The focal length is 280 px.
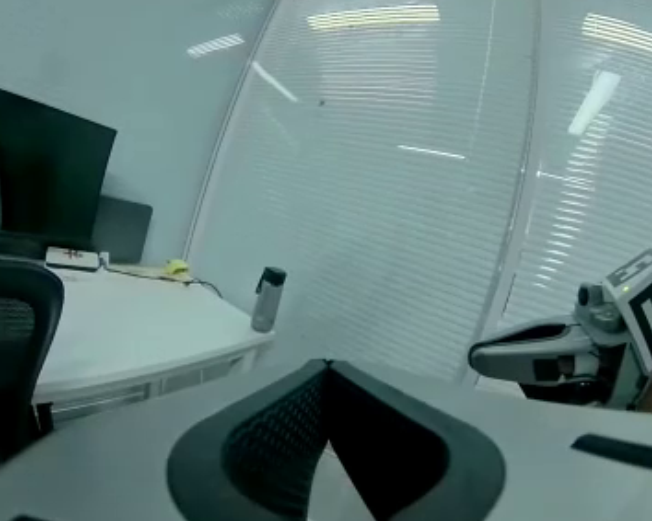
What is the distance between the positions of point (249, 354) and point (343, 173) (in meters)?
0.645

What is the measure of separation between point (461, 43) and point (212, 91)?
3.251 feet

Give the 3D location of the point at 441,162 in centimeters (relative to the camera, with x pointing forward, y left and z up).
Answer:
(71.9, -32.7, 27.2)

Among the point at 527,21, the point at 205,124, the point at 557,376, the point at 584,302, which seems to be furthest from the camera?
the point at 205,124

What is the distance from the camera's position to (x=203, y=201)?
1169 millimetres

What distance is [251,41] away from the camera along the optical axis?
1046mm

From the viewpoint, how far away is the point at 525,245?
2.027 feet

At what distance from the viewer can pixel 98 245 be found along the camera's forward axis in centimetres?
82.7

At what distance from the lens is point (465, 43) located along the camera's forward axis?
2.192 ft

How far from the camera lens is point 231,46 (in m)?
0.984

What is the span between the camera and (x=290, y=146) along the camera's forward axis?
38.11 inches

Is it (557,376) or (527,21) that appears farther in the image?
(527,21)

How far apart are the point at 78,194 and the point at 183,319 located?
486 mm

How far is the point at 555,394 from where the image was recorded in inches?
7.63

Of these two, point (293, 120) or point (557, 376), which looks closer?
point (557, 376)

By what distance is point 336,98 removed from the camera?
0.883m

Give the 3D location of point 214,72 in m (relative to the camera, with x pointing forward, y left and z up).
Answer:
(0.982, 0.485, 0.789)

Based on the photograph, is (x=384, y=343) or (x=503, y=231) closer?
(x=503, y=231)

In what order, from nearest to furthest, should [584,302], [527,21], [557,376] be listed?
[557,376] → [584,302] → [527,21]

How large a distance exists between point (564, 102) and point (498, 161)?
27.2 cm

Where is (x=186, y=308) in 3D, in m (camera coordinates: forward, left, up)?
(0.841, 0.440, -0.159)

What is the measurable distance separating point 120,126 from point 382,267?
101.2cm

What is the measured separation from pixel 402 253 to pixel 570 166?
518 millimetres
